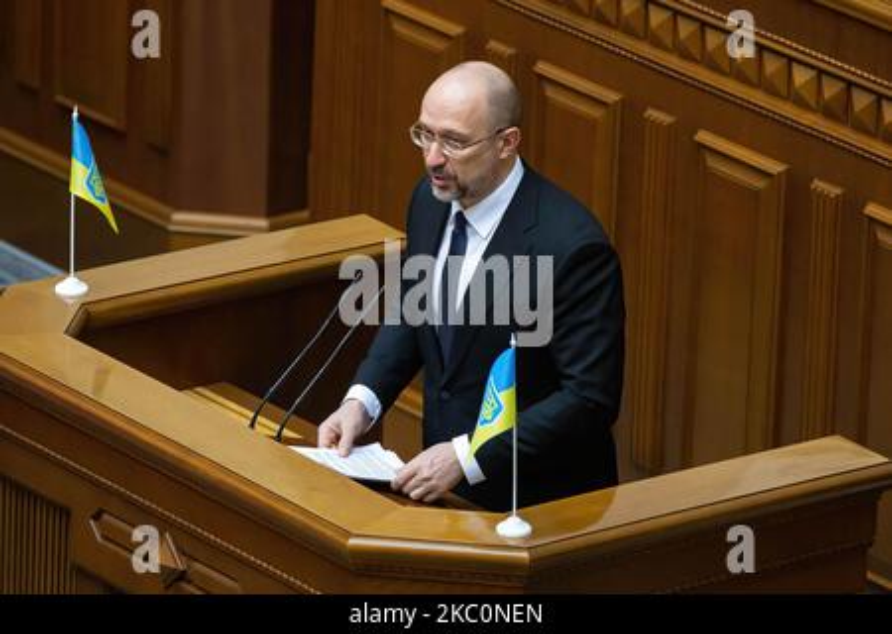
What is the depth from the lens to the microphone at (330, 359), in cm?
1187.1
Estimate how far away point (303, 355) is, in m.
12.04
